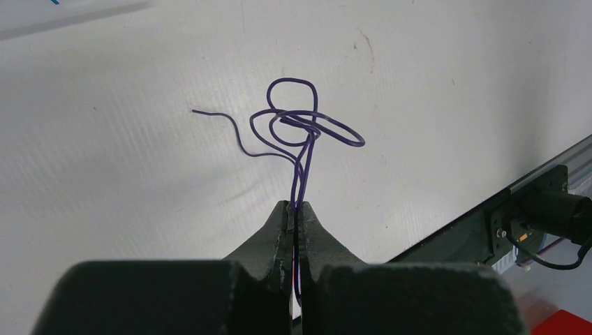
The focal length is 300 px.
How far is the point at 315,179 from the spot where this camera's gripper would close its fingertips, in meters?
0.134

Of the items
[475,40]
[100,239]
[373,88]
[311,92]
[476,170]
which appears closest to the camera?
[100,239]

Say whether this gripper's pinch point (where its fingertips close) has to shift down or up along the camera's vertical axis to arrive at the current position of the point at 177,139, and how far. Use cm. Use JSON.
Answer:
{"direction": "up", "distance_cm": 4.2}

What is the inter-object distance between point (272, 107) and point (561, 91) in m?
0.456

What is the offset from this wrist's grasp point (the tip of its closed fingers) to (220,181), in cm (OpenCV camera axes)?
(-6.3, -1.0, 9.4)

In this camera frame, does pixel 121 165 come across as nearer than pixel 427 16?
Yes

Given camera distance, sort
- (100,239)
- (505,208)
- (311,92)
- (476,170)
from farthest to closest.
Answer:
(505,208), (476,170), (311,92), (100,239)

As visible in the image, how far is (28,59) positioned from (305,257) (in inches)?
8.40

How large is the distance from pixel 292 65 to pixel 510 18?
11.97 inches

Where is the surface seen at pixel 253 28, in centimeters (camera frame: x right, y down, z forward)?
(-3.7, -11.1, 23.5)

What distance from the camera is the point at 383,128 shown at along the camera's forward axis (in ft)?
1.008

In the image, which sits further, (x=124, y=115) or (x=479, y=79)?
(x=479, y=79)

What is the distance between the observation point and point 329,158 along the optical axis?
0.285 meters

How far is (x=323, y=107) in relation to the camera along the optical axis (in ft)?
0.897

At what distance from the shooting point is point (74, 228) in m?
0.205

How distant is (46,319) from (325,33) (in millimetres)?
273

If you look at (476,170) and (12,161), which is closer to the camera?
(12,161)

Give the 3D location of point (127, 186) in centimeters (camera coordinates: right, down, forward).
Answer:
(-12.3, 1.1, 21.5)

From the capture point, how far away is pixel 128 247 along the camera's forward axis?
222 mm

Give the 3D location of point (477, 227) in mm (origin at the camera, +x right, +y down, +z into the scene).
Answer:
(239, 76, 405)

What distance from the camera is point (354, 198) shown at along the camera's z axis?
305 millimetres

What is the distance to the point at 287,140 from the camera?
0.864 feet

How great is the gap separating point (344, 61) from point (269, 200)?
0.468 feet

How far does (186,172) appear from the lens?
9.09 inches

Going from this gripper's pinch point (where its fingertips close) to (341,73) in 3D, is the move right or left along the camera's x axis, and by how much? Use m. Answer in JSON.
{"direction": "right", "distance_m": 0.039}

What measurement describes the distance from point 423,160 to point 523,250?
0.261 meters

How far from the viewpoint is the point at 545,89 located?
16.69 inches
